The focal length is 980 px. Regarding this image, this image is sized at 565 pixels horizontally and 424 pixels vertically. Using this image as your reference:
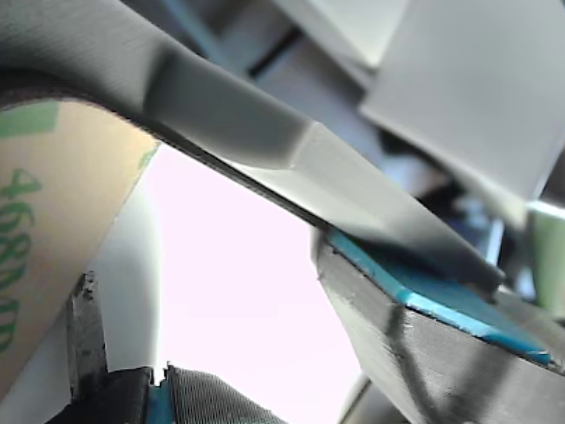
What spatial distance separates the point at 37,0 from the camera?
0.094 meters

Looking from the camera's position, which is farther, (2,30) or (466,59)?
(466,59)

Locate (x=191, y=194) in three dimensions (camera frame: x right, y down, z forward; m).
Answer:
(-0.011, -0.002, 0.119)

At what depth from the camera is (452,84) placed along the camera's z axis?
0.319 metres

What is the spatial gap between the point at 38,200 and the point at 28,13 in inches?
0.76

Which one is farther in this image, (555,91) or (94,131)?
(555,91)

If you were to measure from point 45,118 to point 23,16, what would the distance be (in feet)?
0.037

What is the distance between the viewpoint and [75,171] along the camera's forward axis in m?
0.100

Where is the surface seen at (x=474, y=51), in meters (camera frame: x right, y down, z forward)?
(0.064, -0.053, 0.314)

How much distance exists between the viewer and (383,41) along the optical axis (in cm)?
33.1

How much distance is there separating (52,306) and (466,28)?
0.782ft

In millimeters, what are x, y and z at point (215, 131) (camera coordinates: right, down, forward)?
(-8, -9, 110)

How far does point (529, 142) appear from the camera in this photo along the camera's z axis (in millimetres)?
301

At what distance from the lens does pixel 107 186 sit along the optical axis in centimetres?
10.5

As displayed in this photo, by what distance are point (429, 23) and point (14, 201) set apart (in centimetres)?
25.1

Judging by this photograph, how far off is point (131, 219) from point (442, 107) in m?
0.224

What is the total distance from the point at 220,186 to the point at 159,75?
18mm

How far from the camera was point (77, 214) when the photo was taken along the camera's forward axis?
0.339 ft

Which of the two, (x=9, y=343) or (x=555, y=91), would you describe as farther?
(x=555, y=91)

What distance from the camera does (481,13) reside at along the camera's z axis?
0.313m

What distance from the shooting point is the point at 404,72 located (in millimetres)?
329
